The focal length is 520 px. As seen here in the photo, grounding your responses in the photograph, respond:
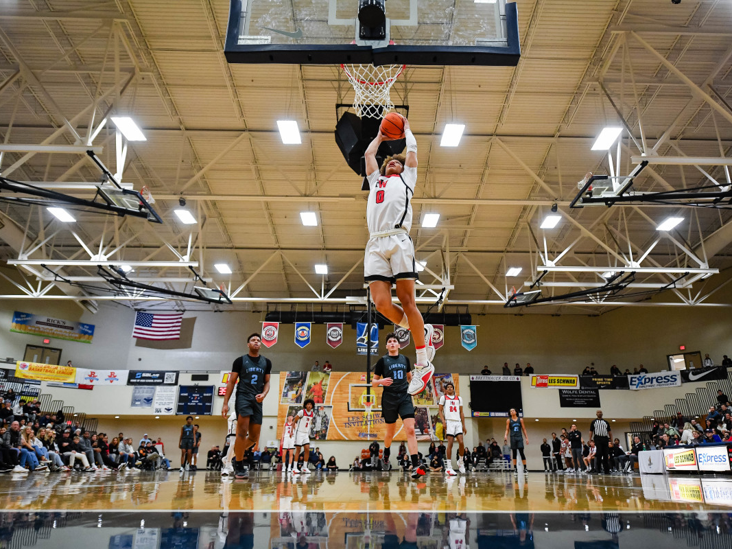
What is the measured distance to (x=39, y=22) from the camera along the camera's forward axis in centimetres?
1128

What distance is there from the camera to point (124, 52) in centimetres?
1204

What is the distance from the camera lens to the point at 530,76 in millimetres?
12265

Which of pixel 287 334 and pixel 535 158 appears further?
pixel 287 334

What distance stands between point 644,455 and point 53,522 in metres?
15.0

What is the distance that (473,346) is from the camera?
21844mm

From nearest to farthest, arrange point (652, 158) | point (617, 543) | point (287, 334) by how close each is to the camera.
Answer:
point (617, 543), point (652, 158), point (287, 334)

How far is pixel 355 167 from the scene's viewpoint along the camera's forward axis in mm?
6049

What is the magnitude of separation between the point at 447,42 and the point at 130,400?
24288 millimetres

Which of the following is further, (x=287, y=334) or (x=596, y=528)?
(x=287, y=334)

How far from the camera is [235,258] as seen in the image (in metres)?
22.5

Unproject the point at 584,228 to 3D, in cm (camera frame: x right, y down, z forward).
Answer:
(632, -132, 1475)

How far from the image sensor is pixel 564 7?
34.1 ft

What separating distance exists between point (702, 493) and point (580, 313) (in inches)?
1052

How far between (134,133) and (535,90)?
949 centimetres

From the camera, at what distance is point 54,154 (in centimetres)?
1577

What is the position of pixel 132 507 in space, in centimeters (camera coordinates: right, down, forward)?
(-131, 130, 293)

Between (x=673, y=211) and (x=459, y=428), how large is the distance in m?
12.7

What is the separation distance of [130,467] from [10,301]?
30.8ft

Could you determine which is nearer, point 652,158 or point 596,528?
point 596,528

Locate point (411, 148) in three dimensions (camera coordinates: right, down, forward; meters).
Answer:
(0.40, -1.09, 4.44)

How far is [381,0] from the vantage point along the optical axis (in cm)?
476

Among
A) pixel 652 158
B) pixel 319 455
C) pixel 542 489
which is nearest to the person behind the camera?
pixel 542 489
